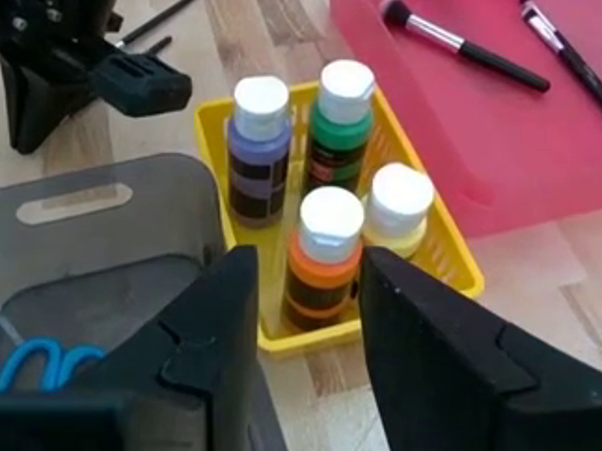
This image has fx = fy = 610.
the white cap near column 330, row 211 grasp width: 0.026 m
deeper of the handle near column 474, row 53 and the white cap near column 330, row 211: the handle
the handle near column 474, row 53–the red tray near column 533, row 163 distance: 0.098 m
